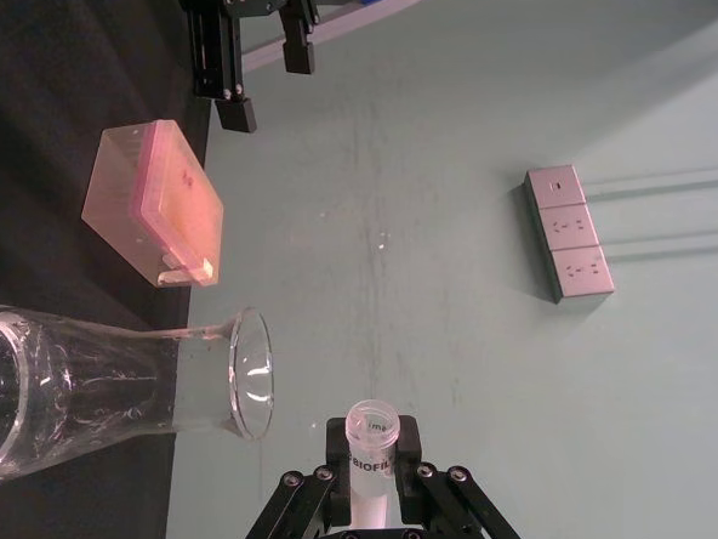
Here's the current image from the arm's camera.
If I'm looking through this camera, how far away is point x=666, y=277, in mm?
Somewhere near 811mm.

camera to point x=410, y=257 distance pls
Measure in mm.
The camera is 862mm from point x=410, y=257.

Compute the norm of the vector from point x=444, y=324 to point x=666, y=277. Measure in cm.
I get 38.5cm.

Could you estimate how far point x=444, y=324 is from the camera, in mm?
Estimated at 807mm.

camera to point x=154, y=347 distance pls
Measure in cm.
15.3cm.

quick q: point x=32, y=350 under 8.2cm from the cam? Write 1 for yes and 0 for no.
0

